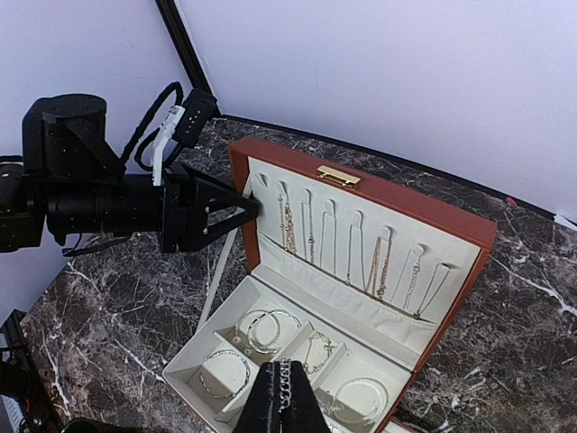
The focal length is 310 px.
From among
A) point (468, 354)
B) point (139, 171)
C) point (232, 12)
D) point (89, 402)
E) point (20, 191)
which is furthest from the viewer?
point (139, 171)

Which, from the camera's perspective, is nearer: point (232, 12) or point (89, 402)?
point (89, 402)

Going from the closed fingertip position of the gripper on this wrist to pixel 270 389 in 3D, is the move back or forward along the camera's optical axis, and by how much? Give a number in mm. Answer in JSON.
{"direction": "back", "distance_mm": 19}

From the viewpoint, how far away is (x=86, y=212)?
23.2cm

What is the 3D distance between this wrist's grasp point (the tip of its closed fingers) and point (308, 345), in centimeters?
28.6

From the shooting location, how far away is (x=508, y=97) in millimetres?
328

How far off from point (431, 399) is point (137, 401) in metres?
0.383

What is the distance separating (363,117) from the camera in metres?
0.533

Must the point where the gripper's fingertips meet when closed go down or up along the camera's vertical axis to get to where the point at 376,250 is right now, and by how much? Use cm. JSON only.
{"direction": "up", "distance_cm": 2.5}

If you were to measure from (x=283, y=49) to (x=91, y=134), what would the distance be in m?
0.439

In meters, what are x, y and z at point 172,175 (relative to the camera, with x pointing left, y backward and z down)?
(0.097, -0.267, -0.038)

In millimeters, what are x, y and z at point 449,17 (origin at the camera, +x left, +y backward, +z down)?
(-223, -306, -263)

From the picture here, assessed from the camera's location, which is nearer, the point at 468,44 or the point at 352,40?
the point at 468,44

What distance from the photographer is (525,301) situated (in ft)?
1.022

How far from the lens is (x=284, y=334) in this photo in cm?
37.6

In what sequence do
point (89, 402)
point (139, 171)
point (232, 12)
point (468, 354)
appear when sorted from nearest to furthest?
point (468, 354) < point (89, 402) < point (232, 12) < point (139, 171)

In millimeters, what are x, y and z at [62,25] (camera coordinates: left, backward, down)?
(428, -422, -376)

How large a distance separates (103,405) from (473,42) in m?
0.734

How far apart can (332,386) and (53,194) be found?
350 millimetres

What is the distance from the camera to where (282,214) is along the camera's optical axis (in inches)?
11.92

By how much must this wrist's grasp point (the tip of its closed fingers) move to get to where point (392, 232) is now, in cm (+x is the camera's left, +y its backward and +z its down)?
(-8.5, -13.0, -4.0)

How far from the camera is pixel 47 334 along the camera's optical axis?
1.488ft

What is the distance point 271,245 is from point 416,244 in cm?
17.3

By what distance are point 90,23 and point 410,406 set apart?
32.82 inches

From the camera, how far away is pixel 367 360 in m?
0.319

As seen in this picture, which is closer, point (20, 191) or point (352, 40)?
point (20, 191)

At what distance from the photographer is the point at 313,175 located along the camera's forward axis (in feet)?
0.782
